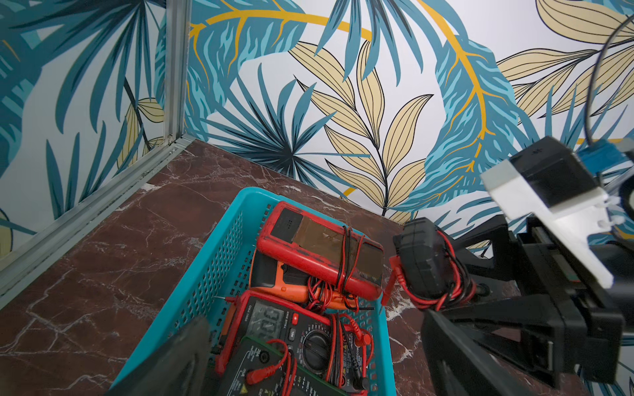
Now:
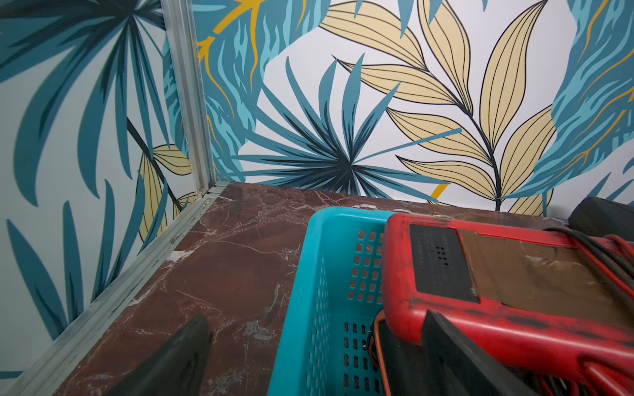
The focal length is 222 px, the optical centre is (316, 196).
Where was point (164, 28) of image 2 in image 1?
[165, 6]
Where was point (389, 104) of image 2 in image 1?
[327, 123]
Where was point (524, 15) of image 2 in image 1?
[418, 99]
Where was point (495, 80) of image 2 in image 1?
[395, 132]
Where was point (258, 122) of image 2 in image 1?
[228, 100]
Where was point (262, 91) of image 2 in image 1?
[235, 79]
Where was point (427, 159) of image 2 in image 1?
[345, 168]
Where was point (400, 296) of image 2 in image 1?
[262, 234]
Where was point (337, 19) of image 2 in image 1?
[302, 52]
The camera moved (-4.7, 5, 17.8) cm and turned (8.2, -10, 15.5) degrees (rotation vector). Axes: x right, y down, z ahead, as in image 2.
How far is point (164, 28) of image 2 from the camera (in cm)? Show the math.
Same point in image 1: (165, 6)
Lens distortion: small, but non-square pixels can throw off triangulation
Depth ≈ 35.7 cm
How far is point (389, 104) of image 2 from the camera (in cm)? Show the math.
Same point in image 1: (327, 123)
Lens distortion: small
With the camera's turn undone = (327, 123) rotated by (-8.2, 10, -15.5) degrees = (349, 150)
Disparity in y = 150 − 104 = 46 px
Pixels from centre = 150 − 196 = -46 px
Depth = (focal length × move down − pixels from centre × move ahead) / disparity = (222 × 5 − (-46) × 17.8) / 46 = (1110 − (-818.8)) / 46 = 1928.8 / 46 = 41.9 cm
